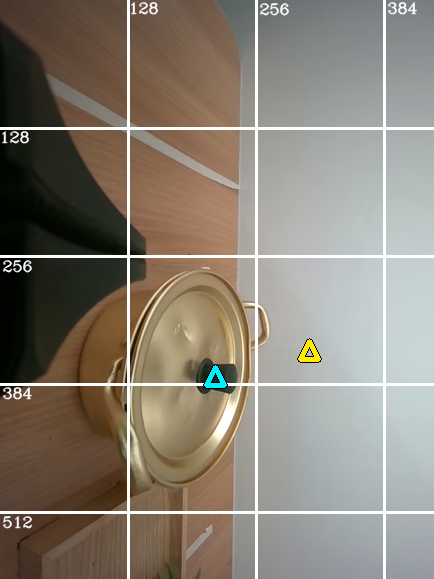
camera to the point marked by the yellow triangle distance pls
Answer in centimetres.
45.0 centimetres.
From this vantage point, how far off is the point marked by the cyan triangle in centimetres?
27.3 centimetres.
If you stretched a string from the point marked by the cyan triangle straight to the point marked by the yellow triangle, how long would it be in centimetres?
21.1 centimetres.
